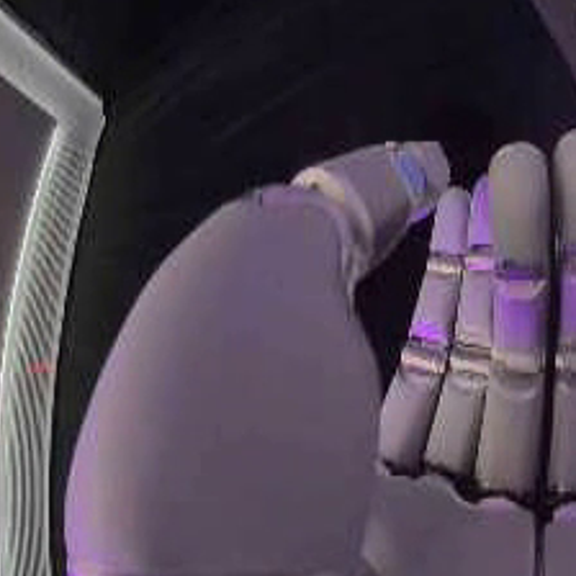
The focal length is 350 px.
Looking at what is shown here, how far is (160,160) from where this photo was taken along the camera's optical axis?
1231 mm

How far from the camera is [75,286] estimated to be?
145.8 centimetres

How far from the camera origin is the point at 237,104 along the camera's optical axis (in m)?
1.043

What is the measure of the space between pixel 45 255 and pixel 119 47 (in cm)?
83.6

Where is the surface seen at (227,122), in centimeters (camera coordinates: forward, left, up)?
(105.2, 20.0, 41.6)

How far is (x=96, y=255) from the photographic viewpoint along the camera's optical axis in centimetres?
138.8

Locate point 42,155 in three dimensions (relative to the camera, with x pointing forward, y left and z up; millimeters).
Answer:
(1380, 1158, 468)

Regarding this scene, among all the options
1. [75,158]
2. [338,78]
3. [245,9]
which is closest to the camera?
[338,78]

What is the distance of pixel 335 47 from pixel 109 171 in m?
1.128

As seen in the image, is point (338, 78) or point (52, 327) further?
point (52, 327)

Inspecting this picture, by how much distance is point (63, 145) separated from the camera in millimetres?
1465

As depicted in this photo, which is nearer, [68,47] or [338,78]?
[338,78]

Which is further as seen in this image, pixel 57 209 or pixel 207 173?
pixel 57 209

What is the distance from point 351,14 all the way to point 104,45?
49.21 inches

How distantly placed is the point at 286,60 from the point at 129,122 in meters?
0.872

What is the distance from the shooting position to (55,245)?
1.396 meters

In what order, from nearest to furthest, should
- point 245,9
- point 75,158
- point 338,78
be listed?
point 338,78 < point 245,9 < point 75,158

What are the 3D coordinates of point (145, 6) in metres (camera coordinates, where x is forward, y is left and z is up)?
(1.275, 0.657, 0.959)

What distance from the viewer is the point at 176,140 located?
3.928ft

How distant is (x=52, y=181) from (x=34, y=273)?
35.6 cm

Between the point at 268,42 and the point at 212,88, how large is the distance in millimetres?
244

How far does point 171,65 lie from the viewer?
1347 mm

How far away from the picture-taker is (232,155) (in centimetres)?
100.8
